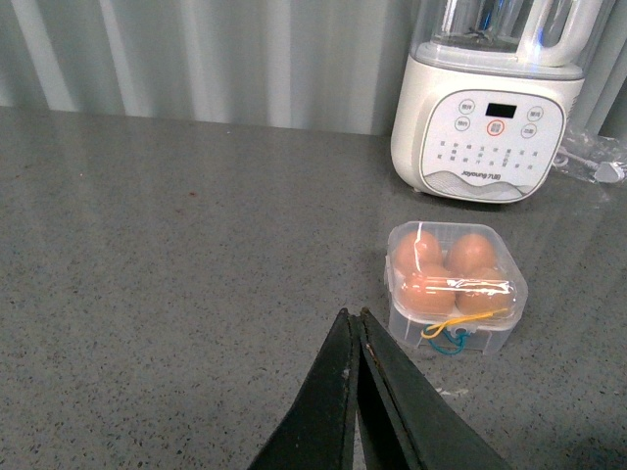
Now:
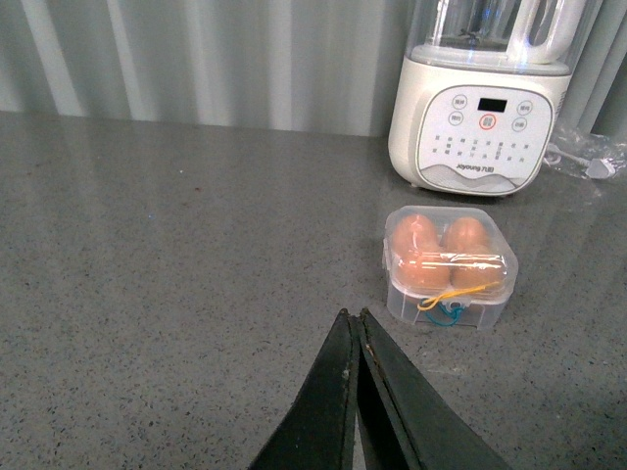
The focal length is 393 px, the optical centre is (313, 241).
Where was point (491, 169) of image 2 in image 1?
[497, 177]
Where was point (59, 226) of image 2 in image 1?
[47, 236]
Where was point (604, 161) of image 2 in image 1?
[614, 164]
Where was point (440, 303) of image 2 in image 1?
[445, 329]
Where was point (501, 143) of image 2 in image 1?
[508, 150]
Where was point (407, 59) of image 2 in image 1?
[411, 58]
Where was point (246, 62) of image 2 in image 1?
[243, 56]
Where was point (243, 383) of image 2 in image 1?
[238, 417]
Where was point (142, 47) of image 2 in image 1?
[135, 40]
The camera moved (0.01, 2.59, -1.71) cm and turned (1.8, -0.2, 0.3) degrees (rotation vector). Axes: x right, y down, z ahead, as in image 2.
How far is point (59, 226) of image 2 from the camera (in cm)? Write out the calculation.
Match in image 1: (47, 236)
Lens distortion: small
With the camera's turn undone = (47, 236) rotated by (-1.8, 0.2, -0.3) degrees = (49, 250)
Shift in y = 250 - 226 = 24 px
Pixels from centre = 250 - 241 = 9 px
Depth = (focal length · move down - pixels from centre · move ahead) / shift = (393 · 2.59 - 9 · (-1.71)) / 24 = (1017.87 - (-15.39)) / 24 = 1033.26 / 24 = 43.1 cm
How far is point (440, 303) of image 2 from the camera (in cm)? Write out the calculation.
Match in image 1: (445, 329)
Lens distortion: small
With the camera's turn undone = (445, 329) rotated by (-1.8, 0.2, -0.3) degrees = (448, 341)
Shift in y = 341 - 303 = 38 px
Pixels from centre = 341 - 241 = 100 px
Depth = (focal length · move down - pixels from centre · move ahead) / shift = (393 · 2.59 - 100 · (-1.71)) / 38 = (1017.87 - (-171)) / 38 = 1188.87 / 38 = 31.3 cm
